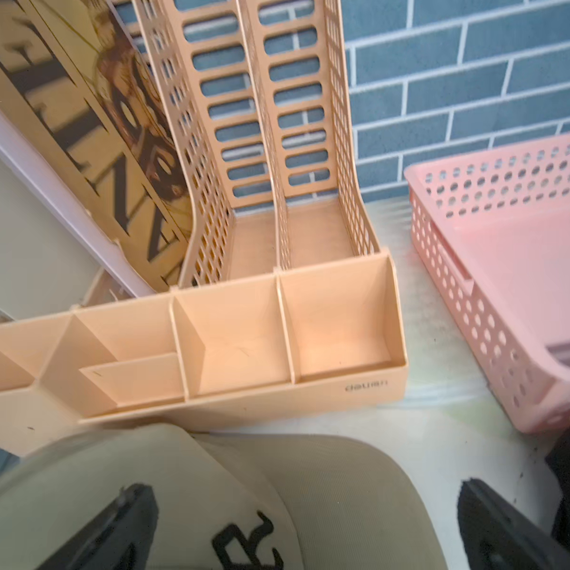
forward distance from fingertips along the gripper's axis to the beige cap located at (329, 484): 0.07 m
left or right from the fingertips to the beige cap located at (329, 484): right
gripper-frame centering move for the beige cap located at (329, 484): right: 0.02 m and down: 0.10 m
